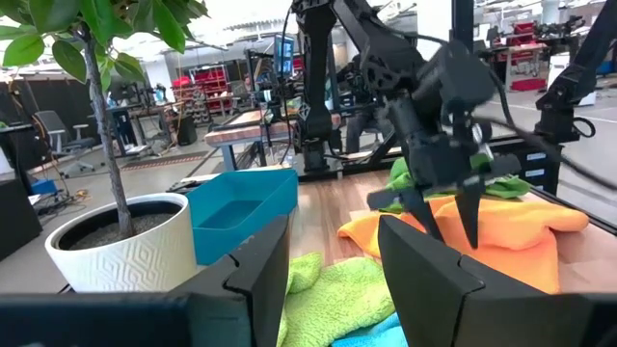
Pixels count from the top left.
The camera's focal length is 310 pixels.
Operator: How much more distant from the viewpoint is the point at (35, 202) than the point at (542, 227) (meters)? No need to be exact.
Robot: 3.0 meters
